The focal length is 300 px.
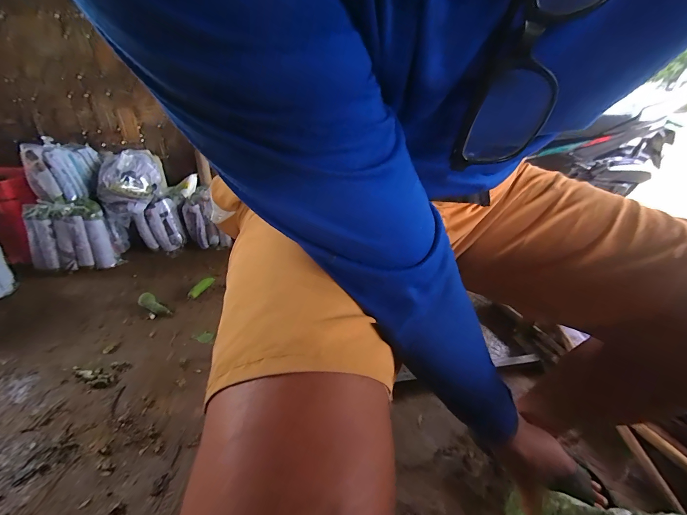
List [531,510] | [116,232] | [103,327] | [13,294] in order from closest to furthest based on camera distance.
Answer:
[531,510], [103,327], [13,294], [116,232]

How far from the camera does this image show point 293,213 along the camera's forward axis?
0.600 feet

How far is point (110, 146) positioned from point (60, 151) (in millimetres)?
589

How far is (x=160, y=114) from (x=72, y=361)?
1395 mm

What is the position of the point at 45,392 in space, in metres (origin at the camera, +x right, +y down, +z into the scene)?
(-0.702, 0.317, 0.717)

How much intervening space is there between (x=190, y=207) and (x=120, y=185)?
9.99 inches

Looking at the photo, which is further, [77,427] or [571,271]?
[77,427]

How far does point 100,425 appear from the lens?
0.66 metres

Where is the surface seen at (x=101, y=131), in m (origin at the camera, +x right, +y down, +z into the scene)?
(-1.279, -0.663, 1.606)

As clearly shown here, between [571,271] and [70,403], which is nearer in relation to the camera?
[571,271]

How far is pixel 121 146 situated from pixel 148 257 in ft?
2.65

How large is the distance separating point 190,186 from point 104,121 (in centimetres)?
51.4

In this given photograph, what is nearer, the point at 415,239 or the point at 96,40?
the point at 415,239

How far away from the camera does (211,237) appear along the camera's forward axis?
1.37 m

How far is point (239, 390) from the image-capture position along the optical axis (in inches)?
6.18

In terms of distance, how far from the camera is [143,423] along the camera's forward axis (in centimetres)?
66.0

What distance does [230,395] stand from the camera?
159mm

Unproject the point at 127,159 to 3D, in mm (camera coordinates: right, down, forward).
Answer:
(-852, -387, 1199)

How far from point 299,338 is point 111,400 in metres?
0.79

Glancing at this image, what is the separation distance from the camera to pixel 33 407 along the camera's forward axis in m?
0.68

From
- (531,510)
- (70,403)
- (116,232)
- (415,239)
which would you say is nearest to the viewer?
(415,239)

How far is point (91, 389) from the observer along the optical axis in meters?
0.72

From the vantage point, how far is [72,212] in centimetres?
107.9
